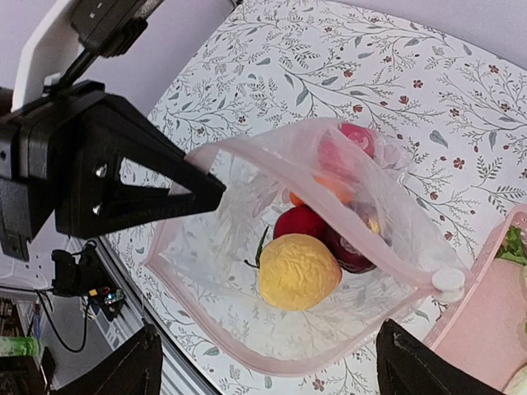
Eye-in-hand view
fingers to the yellow round fruit @ (298, 270) forward along the gripper's axis: 12.0 centimetres
the yellow round fruit @ (298, 270) sideways distance from gripper: right: 2.8 centimetres
